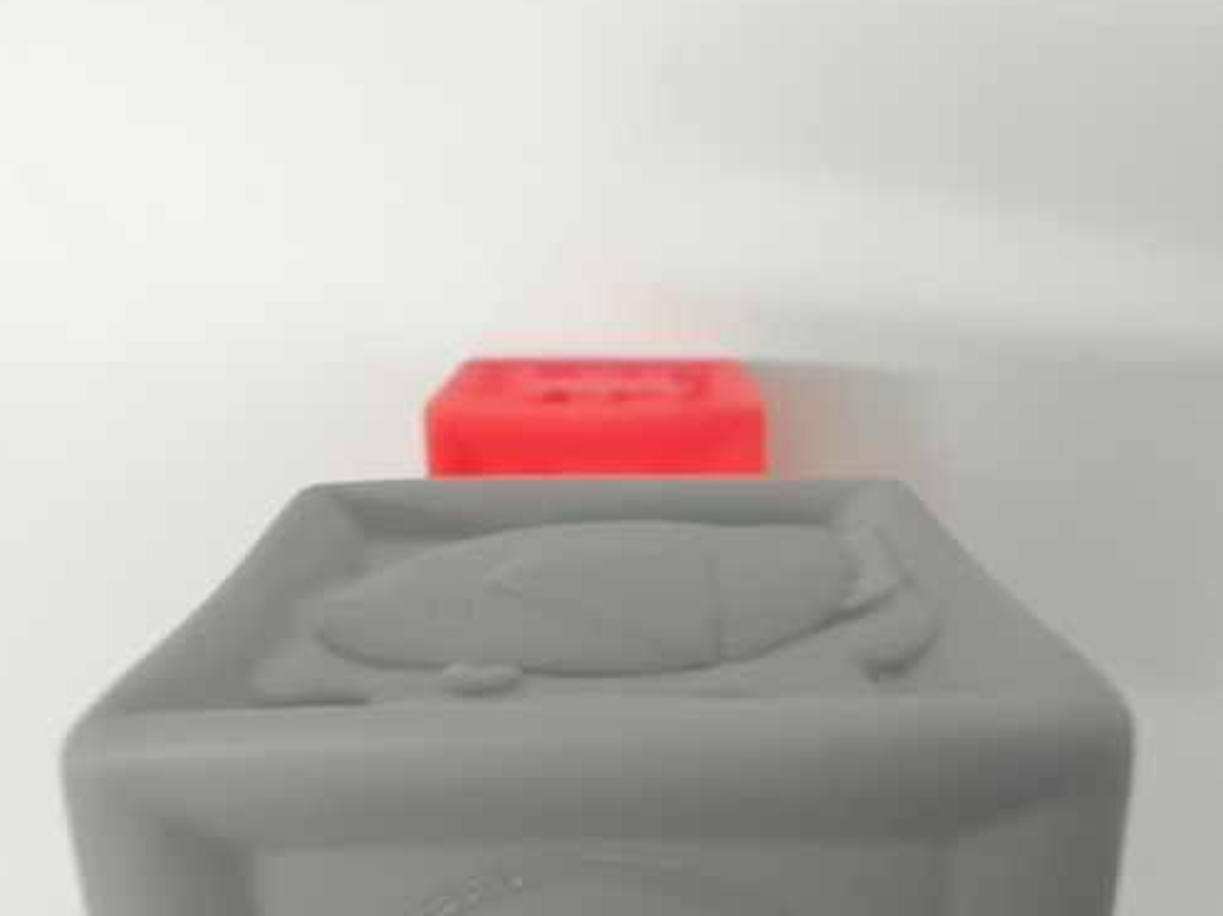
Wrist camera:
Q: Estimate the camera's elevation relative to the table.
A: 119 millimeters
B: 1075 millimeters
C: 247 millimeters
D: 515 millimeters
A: C
